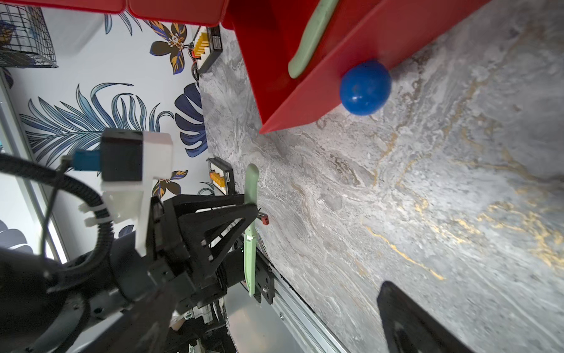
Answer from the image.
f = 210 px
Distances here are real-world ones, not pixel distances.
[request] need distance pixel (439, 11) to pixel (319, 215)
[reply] 19.1 cm
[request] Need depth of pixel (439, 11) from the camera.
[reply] 10.1 cm
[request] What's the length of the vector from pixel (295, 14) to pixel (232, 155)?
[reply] 29.1 cm
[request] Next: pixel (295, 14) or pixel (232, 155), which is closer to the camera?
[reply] pixel (295, 14)
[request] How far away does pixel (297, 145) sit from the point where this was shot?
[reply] 25.8 cm
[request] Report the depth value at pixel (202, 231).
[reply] 19.4 cm
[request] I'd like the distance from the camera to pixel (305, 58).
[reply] 20.6 cm
